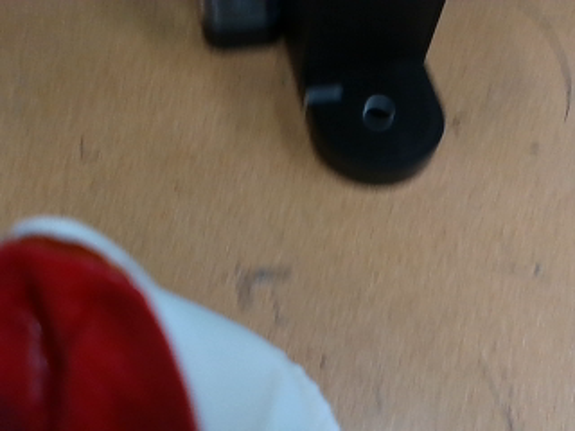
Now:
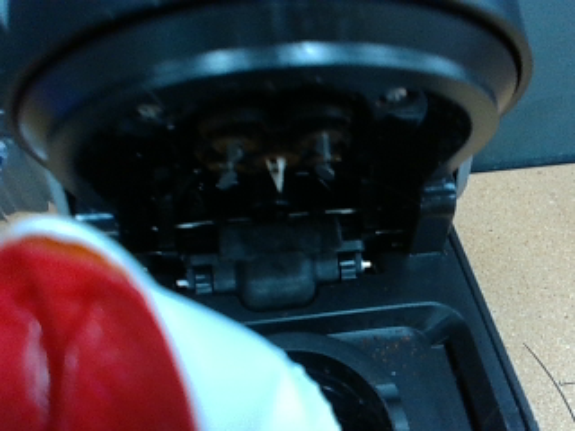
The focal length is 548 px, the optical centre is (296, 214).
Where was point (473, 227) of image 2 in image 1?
out of view
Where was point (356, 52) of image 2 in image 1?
out of view
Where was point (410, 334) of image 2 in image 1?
out of view
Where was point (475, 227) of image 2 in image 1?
out of view
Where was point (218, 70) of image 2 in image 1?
out of view
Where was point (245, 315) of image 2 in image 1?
out of view
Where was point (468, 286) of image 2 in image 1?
out of view
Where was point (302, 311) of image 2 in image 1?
out of view
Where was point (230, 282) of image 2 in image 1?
out of view
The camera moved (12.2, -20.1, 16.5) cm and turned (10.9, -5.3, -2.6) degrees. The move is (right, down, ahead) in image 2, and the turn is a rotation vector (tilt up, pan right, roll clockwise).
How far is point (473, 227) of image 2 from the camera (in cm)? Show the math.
Same point in image 1: out of view, so can't triangulate
Depth by eye ≈ 52.6 cm
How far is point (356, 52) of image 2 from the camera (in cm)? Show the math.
Same point in image 1: out of view, so can't triangulate
Depth by eye ≈ 7.9 cm
